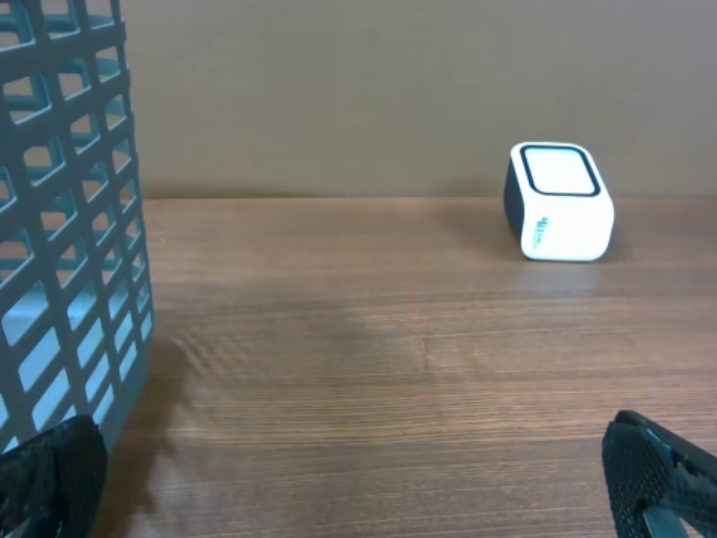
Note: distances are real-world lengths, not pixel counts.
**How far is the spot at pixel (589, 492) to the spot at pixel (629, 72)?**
0.500 meters

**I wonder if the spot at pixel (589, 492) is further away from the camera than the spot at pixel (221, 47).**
no

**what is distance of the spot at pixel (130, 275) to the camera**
0.273 meters

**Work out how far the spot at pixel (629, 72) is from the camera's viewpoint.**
0.568 meters

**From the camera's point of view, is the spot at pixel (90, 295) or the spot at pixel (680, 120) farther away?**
the spot at pixel (680, 120)

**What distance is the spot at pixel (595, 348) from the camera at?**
0.381 meters

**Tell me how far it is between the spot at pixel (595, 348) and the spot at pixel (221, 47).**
0.475 meters

